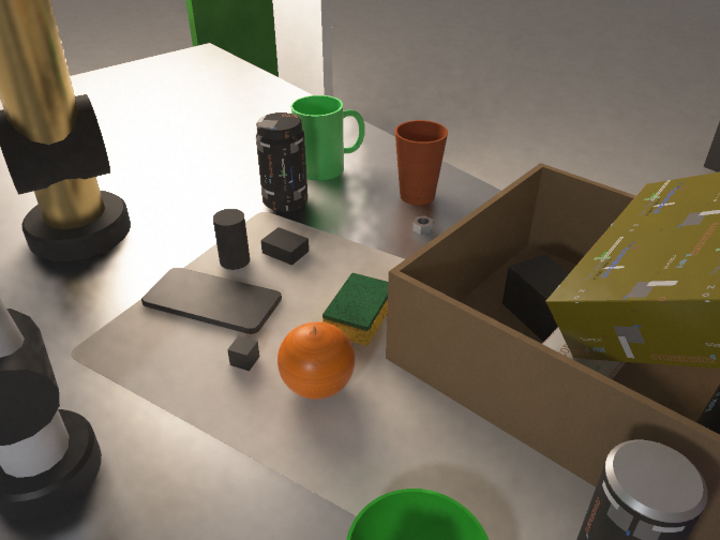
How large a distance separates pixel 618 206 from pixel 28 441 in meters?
0.660

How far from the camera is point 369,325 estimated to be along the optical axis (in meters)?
0.710

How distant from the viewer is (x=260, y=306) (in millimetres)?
767

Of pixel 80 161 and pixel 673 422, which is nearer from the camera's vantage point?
pixel 673 422

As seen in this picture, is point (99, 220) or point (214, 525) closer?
point (214, 525)

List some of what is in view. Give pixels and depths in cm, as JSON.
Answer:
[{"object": "block", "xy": [243, 353], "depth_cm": 68.3}, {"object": "cup", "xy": [419, 160], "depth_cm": 91.3}, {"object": "sponge", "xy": [359, 308], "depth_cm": 73.3}, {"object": "nut", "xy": [422, 225], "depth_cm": 89.9}]

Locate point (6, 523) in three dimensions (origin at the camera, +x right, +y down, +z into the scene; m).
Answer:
(-0.304, 0.218, 0.551)

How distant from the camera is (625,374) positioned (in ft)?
2.259

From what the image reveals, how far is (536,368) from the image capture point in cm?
56.4

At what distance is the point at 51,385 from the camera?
1.628ft

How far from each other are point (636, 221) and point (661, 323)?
0.502ft

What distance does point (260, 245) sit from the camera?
883 mm

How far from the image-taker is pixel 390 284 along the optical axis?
0.646 meters

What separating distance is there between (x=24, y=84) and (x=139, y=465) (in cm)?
43.4

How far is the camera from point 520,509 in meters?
0.565

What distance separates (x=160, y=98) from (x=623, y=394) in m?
1.090

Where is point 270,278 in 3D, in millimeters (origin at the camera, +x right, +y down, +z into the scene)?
(-115, 10, 825)
